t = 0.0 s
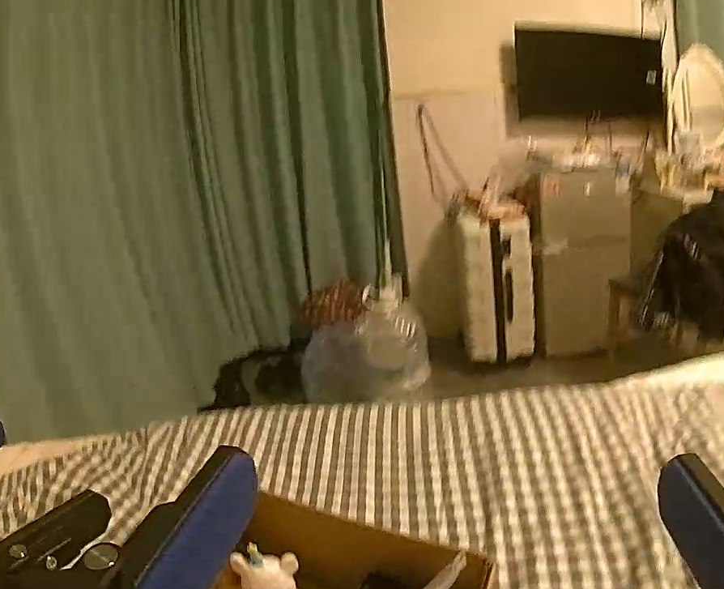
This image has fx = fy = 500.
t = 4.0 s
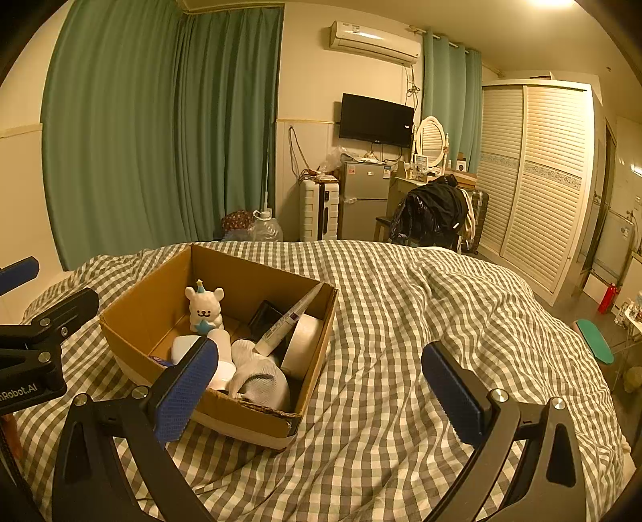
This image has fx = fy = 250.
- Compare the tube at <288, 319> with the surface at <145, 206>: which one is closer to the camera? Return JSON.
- {"value": "tube at <288, 319>"}
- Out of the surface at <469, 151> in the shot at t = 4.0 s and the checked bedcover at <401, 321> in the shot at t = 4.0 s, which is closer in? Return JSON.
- {"value": "checked bedcover at <401, 321> in the shot at t = 4.0 s"}
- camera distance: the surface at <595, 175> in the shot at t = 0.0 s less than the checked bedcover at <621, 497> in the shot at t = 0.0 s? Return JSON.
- {"value": false}
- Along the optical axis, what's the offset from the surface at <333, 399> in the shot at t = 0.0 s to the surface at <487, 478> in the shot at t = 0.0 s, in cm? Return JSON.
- {"value_cm": -145}
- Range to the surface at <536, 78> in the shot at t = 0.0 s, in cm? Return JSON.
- {"value_cm": 199}
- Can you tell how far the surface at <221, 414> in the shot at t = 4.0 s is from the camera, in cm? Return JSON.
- {"value_cm": 17}
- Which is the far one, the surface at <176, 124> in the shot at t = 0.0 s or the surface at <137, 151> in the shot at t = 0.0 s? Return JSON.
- {"value": "surface at <176, 124> in the shot at t = 0.0 s"}
